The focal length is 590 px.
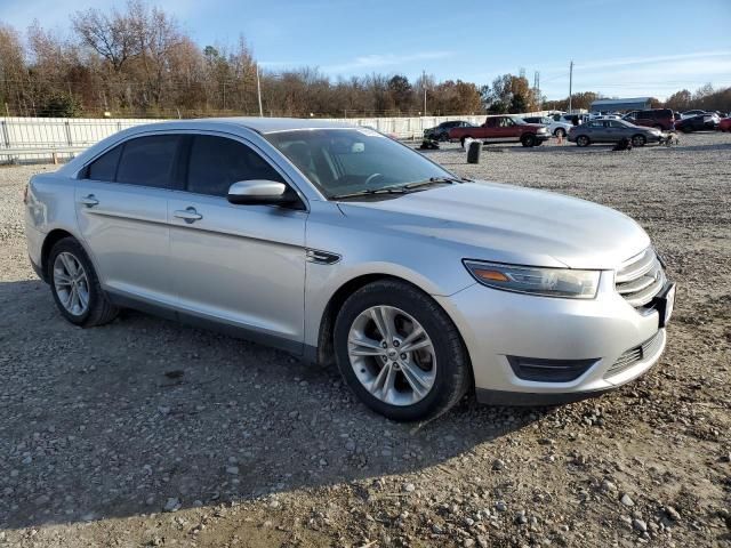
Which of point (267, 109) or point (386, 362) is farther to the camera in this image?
point (267, 109)

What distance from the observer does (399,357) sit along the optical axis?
3250 mm

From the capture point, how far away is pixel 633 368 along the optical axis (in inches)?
121

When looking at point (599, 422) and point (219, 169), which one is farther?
point (219, 169)

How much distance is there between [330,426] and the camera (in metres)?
3.34

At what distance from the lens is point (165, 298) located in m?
4.29

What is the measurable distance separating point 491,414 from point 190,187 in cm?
251

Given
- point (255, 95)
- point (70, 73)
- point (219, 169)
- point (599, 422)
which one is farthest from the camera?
point (255, 95)

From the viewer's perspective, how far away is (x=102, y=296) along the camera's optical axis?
4855 millimetres

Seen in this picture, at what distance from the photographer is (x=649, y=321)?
121 inches

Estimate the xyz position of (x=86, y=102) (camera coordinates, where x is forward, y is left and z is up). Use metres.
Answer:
(42.66, 20.18, 12.42)

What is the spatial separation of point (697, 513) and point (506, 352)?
104cm

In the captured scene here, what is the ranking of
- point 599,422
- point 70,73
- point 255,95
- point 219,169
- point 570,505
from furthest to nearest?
point 255,95
point 70,73
point 219,169
point 599,422
point 570,505

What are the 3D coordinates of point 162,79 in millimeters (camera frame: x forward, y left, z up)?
(52594, 18066, 17354)

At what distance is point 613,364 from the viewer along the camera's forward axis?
2951 mm

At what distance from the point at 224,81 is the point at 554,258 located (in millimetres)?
57869

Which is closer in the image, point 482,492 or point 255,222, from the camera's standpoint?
point 482,492

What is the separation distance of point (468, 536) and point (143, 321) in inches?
145

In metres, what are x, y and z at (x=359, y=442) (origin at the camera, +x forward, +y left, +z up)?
(3.17, 0.03, -0.91)

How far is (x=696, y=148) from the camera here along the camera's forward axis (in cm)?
2692

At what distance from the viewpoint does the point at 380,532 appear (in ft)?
8.21

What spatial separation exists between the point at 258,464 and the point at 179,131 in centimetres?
256

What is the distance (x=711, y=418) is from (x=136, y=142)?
4.36 m
